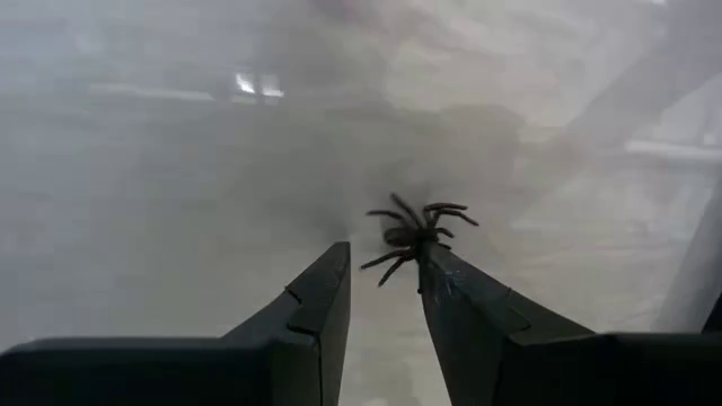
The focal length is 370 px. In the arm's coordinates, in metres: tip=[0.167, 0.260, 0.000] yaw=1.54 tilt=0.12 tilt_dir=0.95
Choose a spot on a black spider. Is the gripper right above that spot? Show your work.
Black spider: pixel (412, 235)
Spot straight below the gripper: (391, 257)
Error right in the picture ≈ 0.007 m
Error up in the picture ≈ 0.007 m
Picture right, in the arm's axes = (cos(yaw), sin(yaw)) = (cos(1.54), sin(1.54)) = (0.031, 1.000)
Picture up, in the arm's axes = (-sin(yaw), cos(yaw)) = (-1.000, 0.031)
Move = error right × picture right + error up × picture up = 0.007 × (0.031, 1.000) + 0.007 × (-1.000, 0.031) = (-0.007, 0.007) m
New position = tip + move = (0.167, 0.260) + (-0.007, 0.007) = (0.160, 0.267) m
Distance to move = √((-0.007)² + 0.007²) = 0.010 m
Lined up (within 0.02 m)? 0.010 < 0.02, so yes
